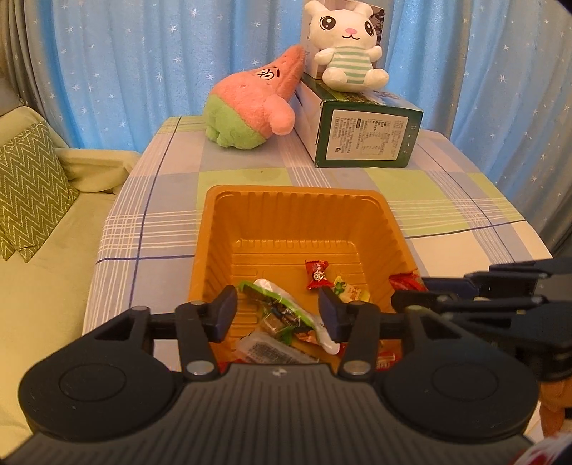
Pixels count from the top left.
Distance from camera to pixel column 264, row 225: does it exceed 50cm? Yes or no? No.
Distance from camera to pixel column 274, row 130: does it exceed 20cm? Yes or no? Yes.
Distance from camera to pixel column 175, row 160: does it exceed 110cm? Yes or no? No.
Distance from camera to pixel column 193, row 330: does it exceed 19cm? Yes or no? No.
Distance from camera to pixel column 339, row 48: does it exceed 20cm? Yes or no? Yes.
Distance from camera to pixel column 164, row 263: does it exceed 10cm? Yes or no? Yes.
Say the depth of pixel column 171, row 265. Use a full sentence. Seen from the camera, pixel column 171, row 265 lies at a depth of 29.9cm.
